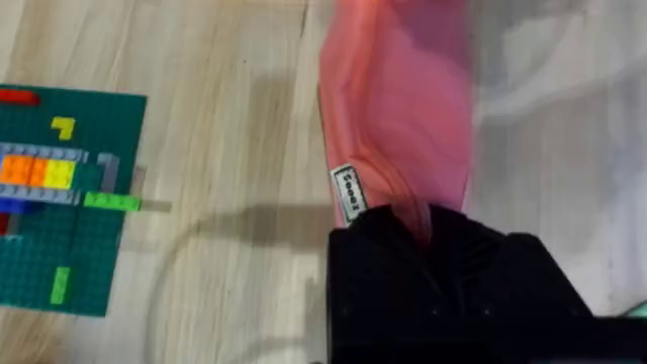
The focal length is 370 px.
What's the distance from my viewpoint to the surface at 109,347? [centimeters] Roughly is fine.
approx. 25 centimeters
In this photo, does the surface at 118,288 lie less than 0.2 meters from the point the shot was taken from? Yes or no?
no
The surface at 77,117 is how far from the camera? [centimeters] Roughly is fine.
approx. 28 centimeters
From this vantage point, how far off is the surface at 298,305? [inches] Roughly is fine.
approx. 10 inches
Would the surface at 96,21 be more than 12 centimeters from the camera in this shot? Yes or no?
yes
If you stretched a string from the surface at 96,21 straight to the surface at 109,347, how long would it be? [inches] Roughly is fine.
approx. 10 inches
